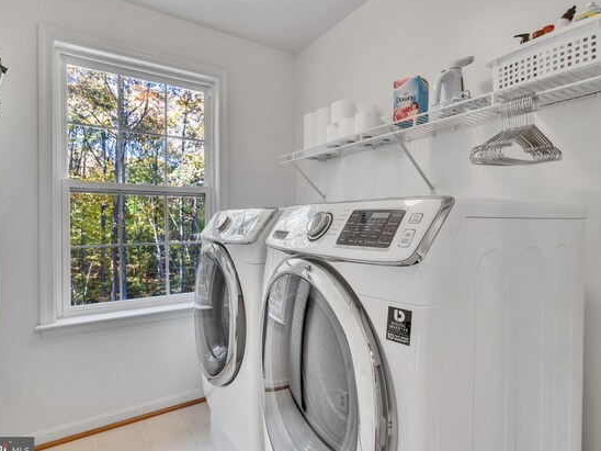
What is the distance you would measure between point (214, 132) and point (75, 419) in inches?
77.0

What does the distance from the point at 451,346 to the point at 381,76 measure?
5.67ft

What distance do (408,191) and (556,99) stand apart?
29.3 inches

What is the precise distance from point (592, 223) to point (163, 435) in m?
2.32

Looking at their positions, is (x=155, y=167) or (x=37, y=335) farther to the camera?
(x=155, y=167)

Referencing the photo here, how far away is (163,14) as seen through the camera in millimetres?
2303

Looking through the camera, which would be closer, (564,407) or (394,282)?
(394,282)

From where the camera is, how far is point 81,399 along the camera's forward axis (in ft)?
6.81

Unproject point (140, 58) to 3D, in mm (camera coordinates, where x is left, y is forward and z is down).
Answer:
(980, 2226, -1025)

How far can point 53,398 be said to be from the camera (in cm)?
200

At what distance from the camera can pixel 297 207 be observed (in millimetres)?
1175

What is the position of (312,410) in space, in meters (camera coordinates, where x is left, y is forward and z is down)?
(-0.04, 1.15, 0.60)

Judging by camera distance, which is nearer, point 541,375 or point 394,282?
point 394,282

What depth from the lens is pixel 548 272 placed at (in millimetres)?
956

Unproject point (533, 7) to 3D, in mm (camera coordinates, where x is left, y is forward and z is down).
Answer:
(-867, 1308, -811)

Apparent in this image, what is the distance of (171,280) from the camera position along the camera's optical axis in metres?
2.43

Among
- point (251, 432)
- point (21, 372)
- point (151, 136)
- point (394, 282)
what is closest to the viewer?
point (394, 282)

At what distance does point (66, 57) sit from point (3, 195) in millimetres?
866

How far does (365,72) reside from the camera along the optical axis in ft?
7.07

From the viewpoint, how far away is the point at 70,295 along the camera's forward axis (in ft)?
6.96

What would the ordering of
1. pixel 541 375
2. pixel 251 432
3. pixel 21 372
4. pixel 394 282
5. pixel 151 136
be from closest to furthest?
1. pixel 394 282
2. pixel 541 375
3. pixel 251 432
4. pixel 21 372
5. pixel 151 136

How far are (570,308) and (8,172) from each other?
2521 mm

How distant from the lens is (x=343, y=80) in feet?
7.66
